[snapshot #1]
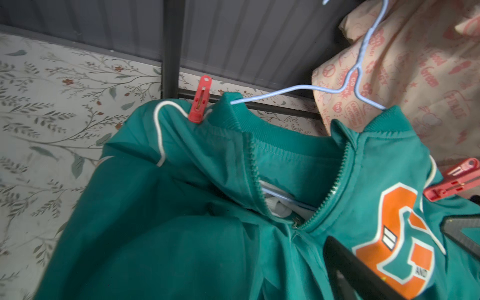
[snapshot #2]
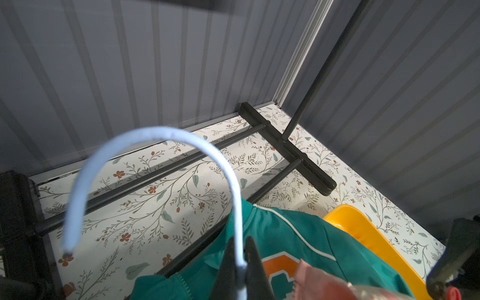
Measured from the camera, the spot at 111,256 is 26.6cm away.
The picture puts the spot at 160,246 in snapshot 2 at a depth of 29.4cm.
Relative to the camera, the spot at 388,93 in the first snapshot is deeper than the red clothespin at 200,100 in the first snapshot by 22.2cm.
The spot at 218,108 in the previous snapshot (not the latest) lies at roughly 14.6cm from the camera.
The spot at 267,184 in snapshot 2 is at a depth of 40.7cm.
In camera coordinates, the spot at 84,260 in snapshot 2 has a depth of 25.4cm.
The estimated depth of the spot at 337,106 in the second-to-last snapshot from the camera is 47.8cm.
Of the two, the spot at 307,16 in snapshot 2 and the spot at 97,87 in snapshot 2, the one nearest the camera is the spot at 97,87 in snapshot 2.
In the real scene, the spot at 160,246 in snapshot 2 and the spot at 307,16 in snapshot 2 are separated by 73.1cm, point to point.
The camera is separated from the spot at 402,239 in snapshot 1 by 15.2cm.
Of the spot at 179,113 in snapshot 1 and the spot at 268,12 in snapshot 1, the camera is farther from the spot at 268,12 in snapshot 1.
